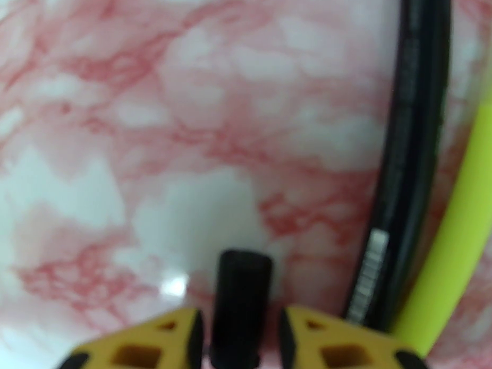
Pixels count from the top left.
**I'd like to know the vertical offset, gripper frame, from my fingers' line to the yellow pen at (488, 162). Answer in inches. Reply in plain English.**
Roughly 1.9 inches up.

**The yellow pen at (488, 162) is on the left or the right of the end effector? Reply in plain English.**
Right, no doubt.

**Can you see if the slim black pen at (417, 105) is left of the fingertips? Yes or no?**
No.

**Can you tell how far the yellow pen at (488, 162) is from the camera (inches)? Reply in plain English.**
The depth is 2.9 inches.

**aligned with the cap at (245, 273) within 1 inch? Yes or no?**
Yes.

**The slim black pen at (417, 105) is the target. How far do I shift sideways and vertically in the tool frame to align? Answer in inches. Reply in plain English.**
In the tool frame, pointing the fingers straight at the slim black pen at (417, 105) calls for a shift of 1.5 inches right and 2.4 inches up.

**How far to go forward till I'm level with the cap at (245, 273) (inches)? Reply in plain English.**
0.3 inches more.

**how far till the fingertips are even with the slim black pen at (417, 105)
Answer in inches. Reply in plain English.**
The slim black pen at (417, 105) is 0.5 inches ahead.

